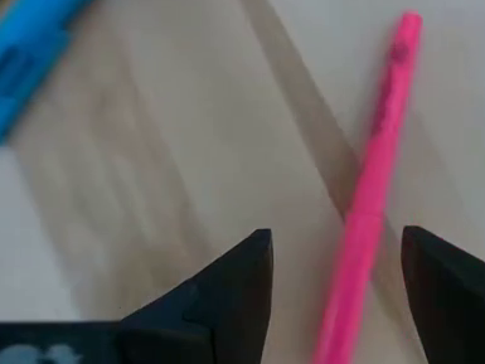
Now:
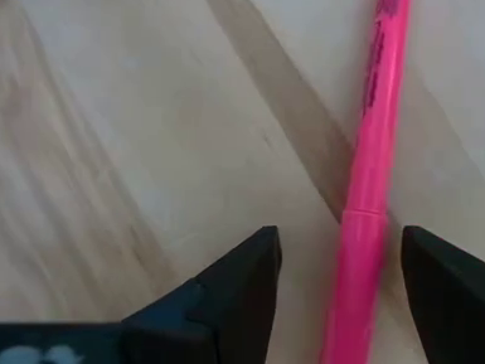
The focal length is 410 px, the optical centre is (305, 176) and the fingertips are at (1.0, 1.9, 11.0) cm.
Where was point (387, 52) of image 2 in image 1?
[395, 90]
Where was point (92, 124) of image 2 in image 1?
[160, 128]
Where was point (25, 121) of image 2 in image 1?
[108, 121]
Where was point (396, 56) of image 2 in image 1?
[399, 95]
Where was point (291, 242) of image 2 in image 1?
[305, 242]
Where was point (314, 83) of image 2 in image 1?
[334, 111]
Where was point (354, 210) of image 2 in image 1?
[359, 214]
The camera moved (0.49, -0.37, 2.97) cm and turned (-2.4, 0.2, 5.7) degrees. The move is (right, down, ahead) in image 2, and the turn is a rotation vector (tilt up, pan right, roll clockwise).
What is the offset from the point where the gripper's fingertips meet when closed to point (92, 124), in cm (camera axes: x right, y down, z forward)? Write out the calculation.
Same point in image 1: (160, 128)
Lens distortion: small
Corrected for the turn = (160, 128) rotated by (2.4, -0.2, -5.7) degrees = (153, 125)
Shift in x = 153 - 92 = 61 px
Pixels from centre = 153 - 305 = -152 px
Depth = (focal length * move right - pixels from centre * move ahead) / shift = (410 * 0.49 - (-152) * 2.97) / 61 = (200.9 - (-451.44)) / 61 = 652.34 / 61 = 10.7 cm
Right of the camera = (x - centre x) * depth / focal length = (92 - 305) * 10.7 / 410 = -5.6 cm
Down from the camera = (y - centre y) * depth / focal length = (124 - 176) * 10.7 / 410 = -1.4 cm
From the fingertips = (right, down, depth) - fingertips = (-5.6, -1.4, 10.7) - (1.0, 1.9, 11.0) = (-6.6, -3.3, -0.3) cm
Between the fingers? no
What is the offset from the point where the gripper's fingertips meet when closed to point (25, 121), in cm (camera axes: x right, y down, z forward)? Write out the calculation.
Same point in image 1: (108, 121)
Lens distortion: small
Corrected for the turn = (108, 121) rotated by (2.4, -0.2, -5.7) degrees = (100, 123)
Shift in x = 100 - 25 = 75 px
Pixels from centre = 100 - 305 = -205 px
Depth = (focal length * move right - pixels from centre * move ahead) / shift = (410 * 0.49 - (-205) * 2.97) / 75 = (200.9 - (-608.85)) / 75 = 809.75 / 75 = 10.8 cm
Right of the camera = (x - centre x) * depth / focal length = (25 - 305) * 10.8 / 410 = -7.4 cm
Down from the camera = (y - centre y) * depth / focal length = (121 - 176) * 10.8 / 410 = -1.4 cm
From the fingertips = (right, down, depth) - fingertips = (-7.4, -1.4, 10.8) - (1.0, 1.9, 11.0) = (-8.4, -3.3, -0.2) cm
Between the fingers? no
